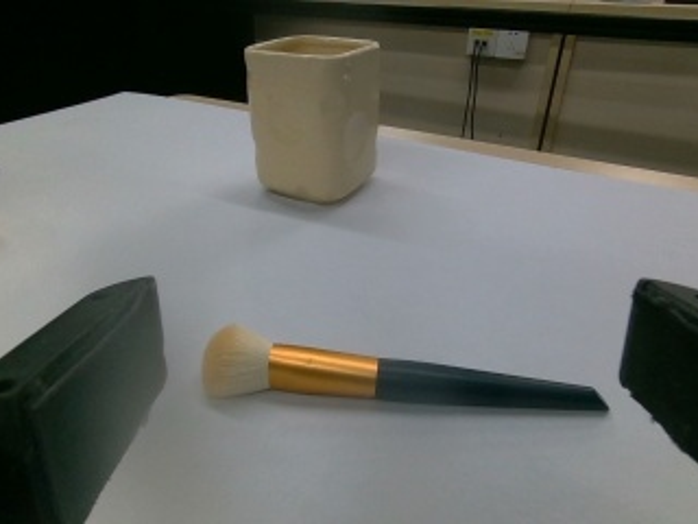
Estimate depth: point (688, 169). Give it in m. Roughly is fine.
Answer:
1.32
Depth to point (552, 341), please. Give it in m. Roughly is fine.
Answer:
0.24
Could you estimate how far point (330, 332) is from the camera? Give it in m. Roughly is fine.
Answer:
0.24
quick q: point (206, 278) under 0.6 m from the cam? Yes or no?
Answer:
Yes.
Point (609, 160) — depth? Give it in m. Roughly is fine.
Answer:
1.40
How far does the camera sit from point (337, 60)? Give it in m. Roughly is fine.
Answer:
0.31
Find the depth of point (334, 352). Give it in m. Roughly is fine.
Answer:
0.21
